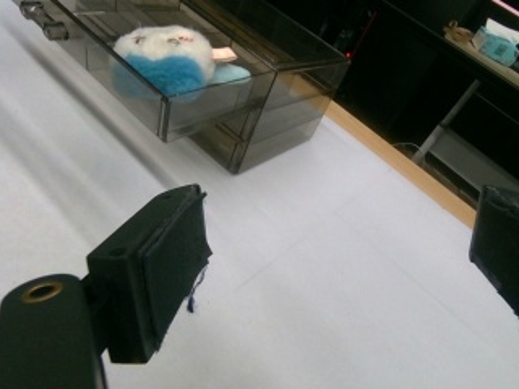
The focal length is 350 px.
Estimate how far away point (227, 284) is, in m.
0.23
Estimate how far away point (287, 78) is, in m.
0.28
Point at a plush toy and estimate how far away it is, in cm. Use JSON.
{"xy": [169, 52], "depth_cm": 21.7}
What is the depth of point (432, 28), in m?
1.31
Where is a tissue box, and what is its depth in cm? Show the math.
Pixel: (497, 47)
Endpoints: (474, 36), (516, 58)
Size in pixels = √((516 - 474)² + (58 - 36)²) = 47 px
Real size ≈ 15.4 cm
Distance from the camera = focal length · real size / size in pixels = 350 · 15.4 / 47 = 114.7 cm
